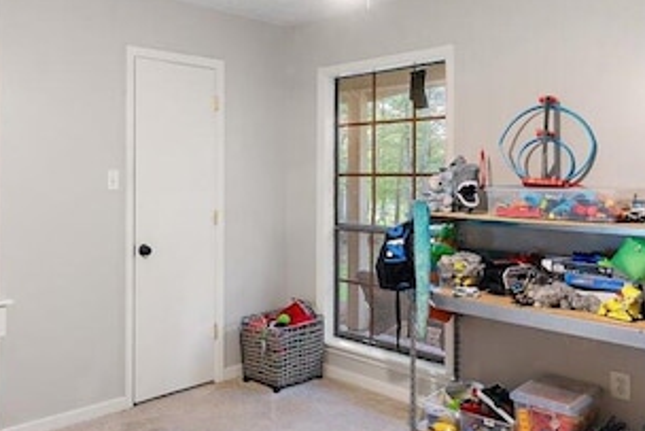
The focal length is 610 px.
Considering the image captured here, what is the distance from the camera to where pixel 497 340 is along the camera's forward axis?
136 inches

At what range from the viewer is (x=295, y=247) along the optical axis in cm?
442

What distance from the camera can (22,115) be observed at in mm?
2946

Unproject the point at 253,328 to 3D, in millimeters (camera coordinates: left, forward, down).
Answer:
(476, 4036, 726)

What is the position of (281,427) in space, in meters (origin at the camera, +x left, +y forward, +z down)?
(0.25, 3.39, 1.13)

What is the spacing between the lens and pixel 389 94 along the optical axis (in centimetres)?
401

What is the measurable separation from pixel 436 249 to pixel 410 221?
184 millimetres

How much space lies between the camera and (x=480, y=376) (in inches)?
139

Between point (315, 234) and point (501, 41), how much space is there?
171cm

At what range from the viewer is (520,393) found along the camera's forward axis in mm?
3079

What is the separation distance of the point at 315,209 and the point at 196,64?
1275 mm

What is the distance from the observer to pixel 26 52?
293 cm

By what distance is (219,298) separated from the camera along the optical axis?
404cm

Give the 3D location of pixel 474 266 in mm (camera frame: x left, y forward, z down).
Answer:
(-700, 3127, 234)

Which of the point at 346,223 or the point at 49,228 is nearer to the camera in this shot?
the point at 49,228

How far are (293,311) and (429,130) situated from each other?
4.82ft

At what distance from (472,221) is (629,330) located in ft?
3.25

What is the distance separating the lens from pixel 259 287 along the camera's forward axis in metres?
4.34

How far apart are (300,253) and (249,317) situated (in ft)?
1.89

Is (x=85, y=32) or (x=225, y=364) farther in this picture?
(x=225, y=364)

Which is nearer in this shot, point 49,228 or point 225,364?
point 49,228
